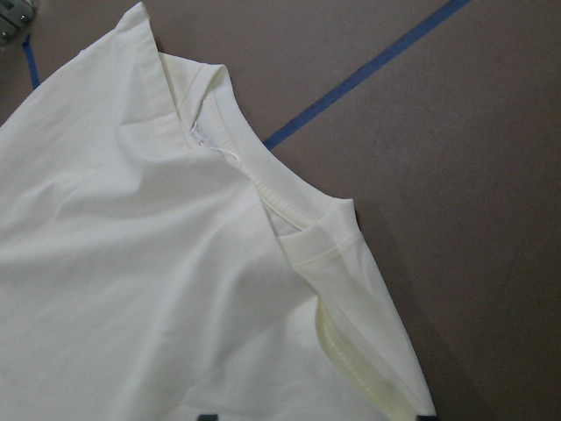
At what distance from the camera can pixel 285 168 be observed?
27.9 centimetres

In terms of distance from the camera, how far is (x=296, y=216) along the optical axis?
10.38 inches

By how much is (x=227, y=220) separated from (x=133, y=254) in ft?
0.280

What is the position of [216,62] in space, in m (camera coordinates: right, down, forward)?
(-0.056, -0.125, 0.345)

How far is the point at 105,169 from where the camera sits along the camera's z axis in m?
0.341

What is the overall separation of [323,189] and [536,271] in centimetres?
12.6

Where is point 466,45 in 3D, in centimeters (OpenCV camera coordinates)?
(11.7, -10.4, 25.6)

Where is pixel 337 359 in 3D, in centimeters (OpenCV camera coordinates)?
(3.0, 8.1, 21.8)

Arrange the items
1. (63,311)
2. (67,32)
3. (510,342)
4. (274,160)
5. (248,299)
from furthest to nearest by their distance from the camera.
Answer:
(67,32) → (63,311) → (274,160) → (248,299) → (510,342)

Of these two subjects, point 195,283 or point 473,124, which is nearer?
point 473,124

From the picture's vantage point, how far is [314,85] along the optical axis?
29.4 cm

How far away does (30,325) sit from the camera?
1.056ft

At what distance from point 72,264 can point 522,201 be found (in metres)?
0.315

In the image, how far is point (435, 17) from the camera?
0.892 feet

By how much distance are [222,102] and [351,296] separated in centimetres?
18.7

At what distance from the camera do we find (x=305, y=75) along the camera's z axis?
0.986ft

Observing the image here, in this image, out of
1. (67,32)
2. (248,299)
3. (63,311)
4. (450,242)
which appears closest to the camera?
(450,242)

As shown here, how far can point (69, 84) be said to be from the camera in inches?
15.37

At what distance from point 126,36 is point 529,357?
0.389m

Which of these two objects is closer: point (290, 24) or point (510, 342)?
point (510, 342)

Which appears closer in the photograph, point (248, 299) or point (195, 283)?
point (248, 299)

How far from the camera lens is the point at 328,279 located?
23.7 centimetres

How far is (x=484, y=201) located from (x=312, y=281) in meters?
0.105
